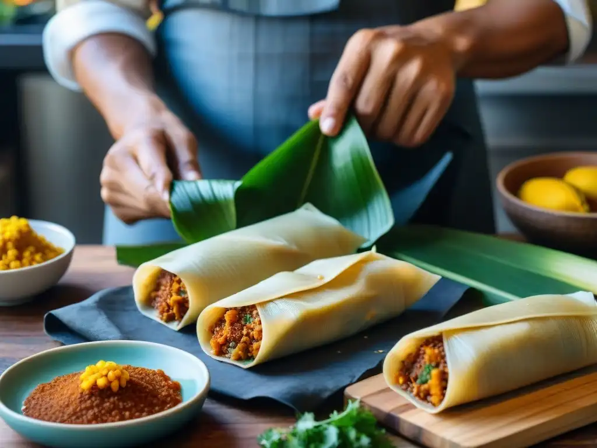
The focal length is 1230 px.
Is the separation between the red spice powder and the camera under 1600 millimeters? Answer yes or no. -> yes
Length of the straight line joining the red spice powder at [102, 400] and the dark gray cloth at [267, 377]? -> about 119 millimeters
If you measured straight from the green banana leaf at [286, 191] to the corn husk wrapper at [322, 303] with a ruler, what would you get? -> about 187 millimeters
Say the depth of the corn husk wrapper at [322, 303]. -> about 816 millimeters
Report the depth value at the surface at [302, 311]. -> about 801 millimeters
Do you think the green banana leaf at [286, 191] or the dark gray cloth is closer to the camera? -> the dark gray cloth
Length of the straight line joining the surface at [417, 132] and the surface at [177, 267]? -> about 237 millimeters
What's the depth to the surface at [177, 267]? -> about 859 millimeters
